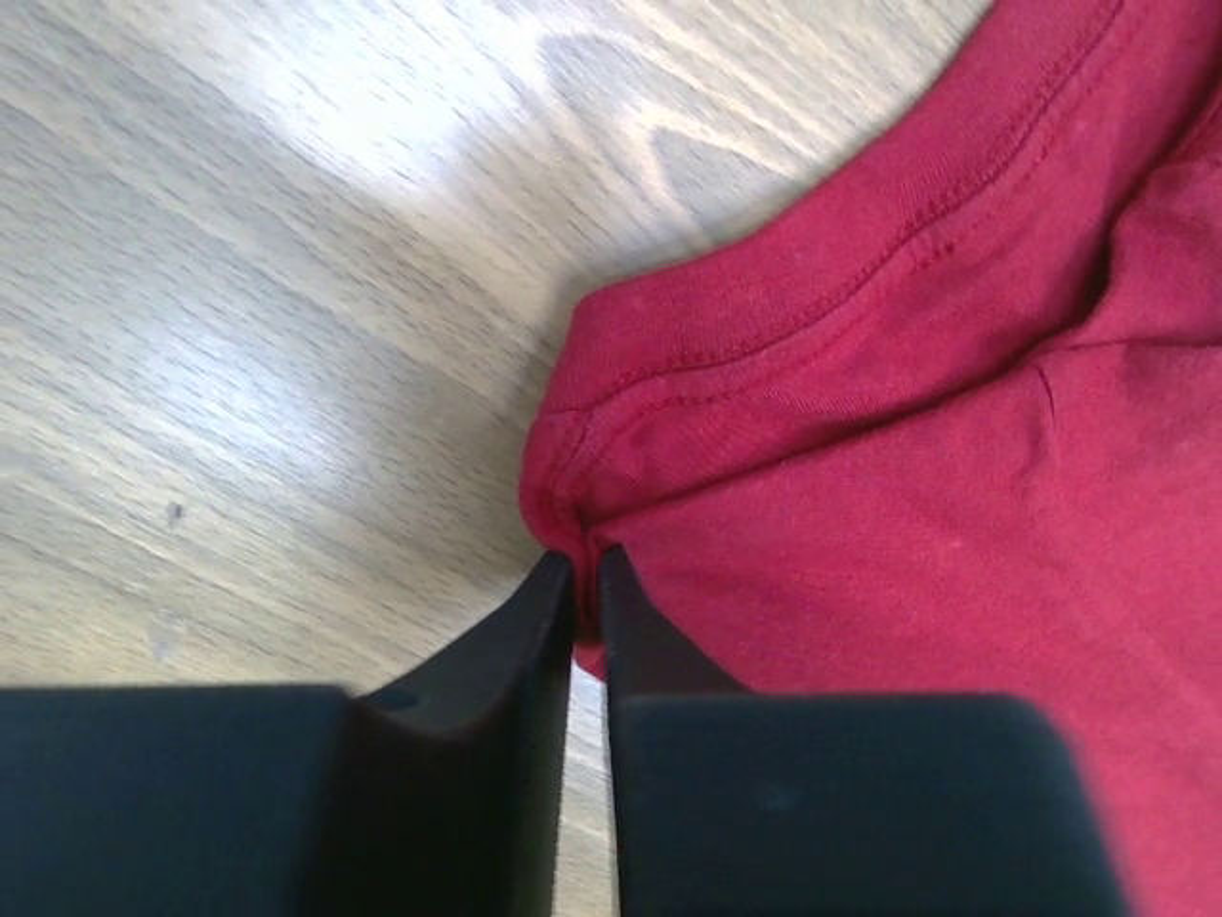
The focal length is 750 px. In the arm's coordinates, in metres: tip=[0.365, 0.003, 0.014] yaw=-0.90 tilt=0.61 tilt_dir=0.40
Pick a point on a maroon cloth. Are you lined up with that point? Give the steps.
Maroon cloth: at (898, 440)
Going straight down, the gripper lands at: (585, 546)
Error right in the image ~ 0.064 m
Error up in the image ~ 0.019 m
Image right, in the arm's axes = (cos(yaw), sin(yaw)) = (cos(-0.90), sin(-0.90)) = (0.622, -0.783)
Image up, in the arm's axes = (-sin(yaw), cos(yaw)) = (0.783, 0.622)
Move = error right * image right + error up * image up = 0.064 * (0.622, -0.783) + 0.019 * (0.783, 0.622) = (0.055, -0.038) m
Target = tip + move = (0.365, 0.003) + (0.055, -0.038) = (0.420, -0.035) m
Distance to move = sqrt(0.055**2 + (-0.038)**2) = 0.067 m
Lined up (within 0.02 m)? 0.067 >= 0.02, so no
